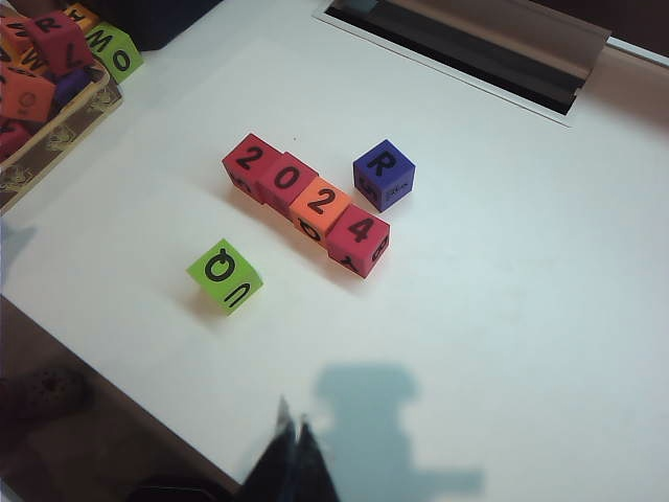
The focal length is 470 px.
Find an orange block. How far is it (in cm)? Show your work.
Location: (319, 206)
Endpoints: (303, 233), (333, 186)
Size in pixels = sqrt((333 - 303)^2 + (233 - 186)^2) = 56 px
Physical size: about 6.3 cm
Distance = focal length * physical size / size in pixels = 470 * 6.3 / 56 = 52.9 cm
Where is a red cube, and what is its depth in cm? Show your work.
Location: (359, 237)
Endpoints: (343, 264), (372, 216)
Size in pixels = sqrt((372 - 343)^2 + (264 - 216)^2) = 56 px
Physical size: about 6.2 cm
Distance = focal length * physical size / size in pixels = 470 * 6.2 / 56 = 52.0 cm
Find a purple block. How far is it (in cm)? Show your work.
Location: (382, 173)
Endpoints: (364, 154), (403, 195)
Size in pixels = sqrt((403 - 364)^2 + (195 - 154)^2) = 57 px
Physical size: about 6.5 cm
Distance = focal length * physical size / size in pixels = 470 * 6.5 / 57 = 53.6 cm
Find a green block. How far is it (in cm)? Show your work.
Location: (222, 271)
Endpoints: (204, 253), (247, 297)
Size in pixels = sqrt((247 - 204)^2 + (297 - 253)^2) = 62 px
Physical size: about 6.5 cm
Distance = focal length * physical size / size in pixels = 470 * 6.5 / 62 = 49.3 cm
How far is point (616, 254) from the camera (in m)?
0.528
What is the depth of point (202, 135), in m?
0.627
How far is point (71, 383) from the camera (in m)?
1.248
